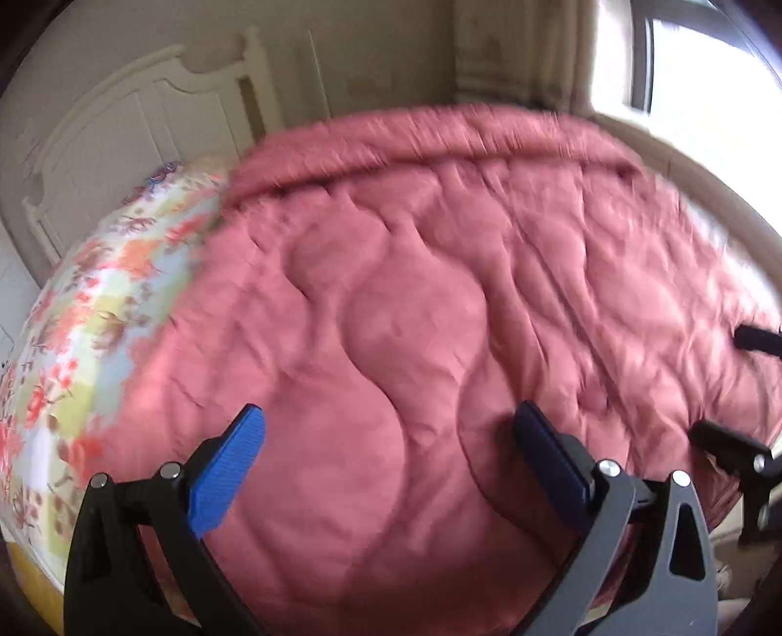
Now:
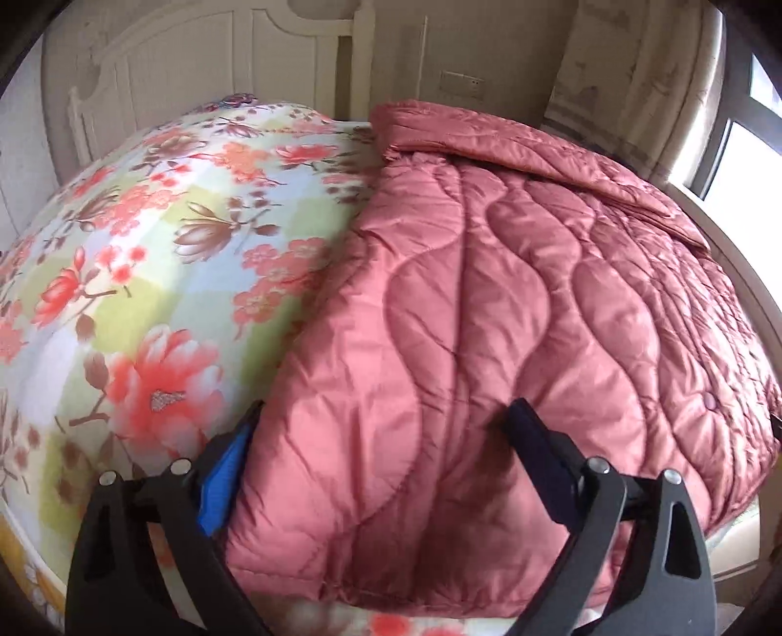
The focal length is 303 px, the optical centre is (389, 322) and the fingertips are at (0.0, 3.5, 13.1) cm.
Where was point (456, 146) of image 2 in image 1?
[275, 181]
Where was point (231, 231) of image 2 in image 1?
[125, 329]
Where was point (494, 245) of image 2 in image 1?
[268, 286]
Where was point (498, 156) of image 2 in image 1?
[320, 171]
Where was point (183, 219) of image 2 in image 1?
[96, 327]
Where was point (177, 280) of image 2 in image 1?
[97, 378]
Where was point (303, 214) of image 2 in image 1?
[165, 300]
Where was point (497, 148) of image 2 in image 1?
[318, 163]
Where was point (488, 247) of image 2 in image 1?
[260, 295]
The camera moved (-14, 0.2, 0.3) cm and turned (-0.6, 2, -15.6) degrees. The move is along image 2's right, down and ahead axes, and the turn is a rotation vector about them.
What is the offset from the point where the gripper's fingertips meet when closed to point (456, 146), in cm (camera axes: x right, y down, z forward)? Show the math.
Match in image 1: (275, 181)
Lens distortion: too large to triangulate
Depth ≈ 24.7 cm
Right of the camera ≈ 6.3 cm
Down from the camera ≈ -16.6 cm
From the fingertips = (right, down, depth) - fingertips = (6.3, -16.6, 24.7) - (0.0, 3.5, 13.1) = (6.3, -20.1, 11.6) cm
Between the fingers? no
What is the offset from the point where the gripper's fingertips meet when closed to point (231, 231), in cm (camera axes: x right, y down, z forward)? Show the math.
Match in image 1: (125, 329)
Lens distortion: too large to triangulate
Depth ≈ 20.2 cm
Right of the camera ≈ -12.1 cm
Down from the camera ≈ -6.9 cm
From the fingertips = (right, down, depth) - fingertips = (-12.1, -6.9, 20.2) - (0.0, 3.5, 13.1) = (-12.1, -10.4, 7.1) cm
Between the fingers? no
